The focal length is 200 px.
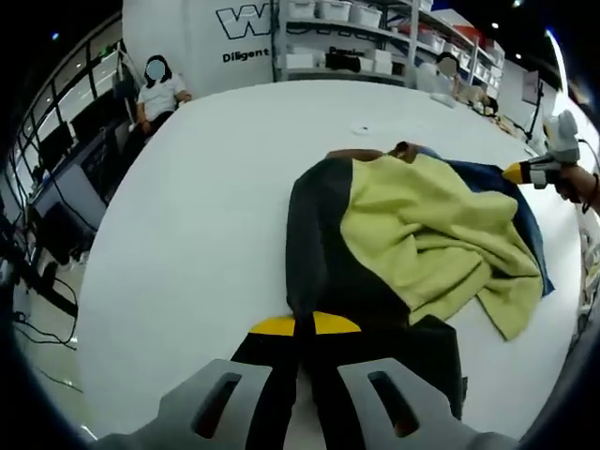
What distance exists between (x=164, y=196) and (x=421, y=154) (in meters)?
0.327

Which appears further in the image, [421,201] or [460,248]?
[421,201]

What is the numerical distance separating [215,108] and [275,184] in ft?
1.479

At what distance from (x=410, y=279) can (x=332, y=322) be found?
7.1 centimetres

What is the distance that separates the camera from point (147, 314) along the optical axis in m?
0.122

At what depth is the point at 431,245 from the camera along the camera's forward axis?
145 millimetres

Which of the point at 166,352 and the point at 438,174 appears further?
the point at 438,174

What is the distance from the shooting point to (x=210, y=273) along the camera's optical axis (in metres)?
0.152

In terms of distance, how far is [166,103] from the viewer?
1.174 m

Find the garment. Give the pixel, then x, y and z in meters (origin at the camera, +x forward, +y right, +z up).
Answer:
(412, 234), at (0.150, 0.091, -0.008)

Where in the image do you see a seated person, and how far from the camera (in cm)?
(161, 89), 109.4 cm

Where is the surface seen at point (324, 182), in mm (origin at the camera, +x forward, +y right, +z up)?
(172, 18, 37)

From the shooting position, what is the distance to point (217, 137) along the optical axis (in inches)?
12.67

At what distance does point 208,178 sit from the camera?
0.776 ft

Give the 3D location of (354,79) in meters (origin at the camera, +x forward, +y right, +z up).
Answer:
(1.917, 0.618, 1.792)

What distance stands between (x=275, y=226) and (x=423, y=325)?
5.89 inches

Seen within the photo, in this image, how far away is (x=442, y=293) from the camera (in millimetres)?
121

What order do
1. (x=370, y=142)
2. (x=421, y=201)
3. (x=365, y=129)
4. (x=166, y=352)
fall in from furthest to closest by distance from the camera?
(x=365, y=129)
(x=370, y=142)
(x=421, y=201)
(x=166, y=352)

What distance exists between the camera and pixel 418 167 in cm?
17.3

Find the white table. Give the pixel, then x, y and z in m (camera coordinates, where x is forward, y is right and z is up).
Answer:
[206,216], at (0.194, -0.104, 0.009)
